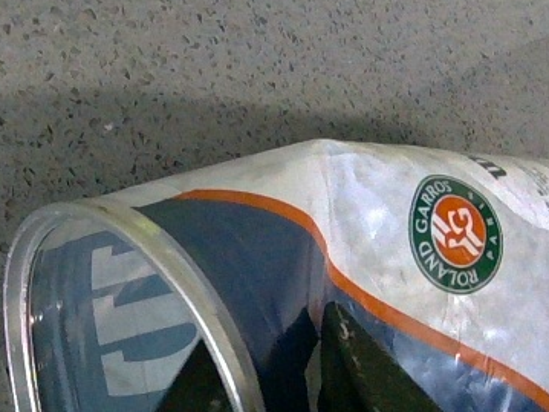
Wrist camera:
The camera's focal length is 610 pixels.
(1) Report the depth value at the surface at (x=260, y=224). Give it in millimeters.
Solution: 103 millimeters
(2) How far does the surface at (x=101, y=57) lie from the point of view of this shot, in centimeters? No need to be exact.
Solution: 16 centimeters
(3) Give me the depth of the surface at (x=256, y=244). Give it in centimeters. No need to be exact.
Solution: 10 centimeters
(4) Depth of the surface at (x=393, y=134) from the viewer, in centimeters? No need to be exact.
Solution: 24 centimeters
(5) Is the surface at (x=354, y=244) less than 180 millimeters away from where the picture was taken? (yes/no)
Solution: yes
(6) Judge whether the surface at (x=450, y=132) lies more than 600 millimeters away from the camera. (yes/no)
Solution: no
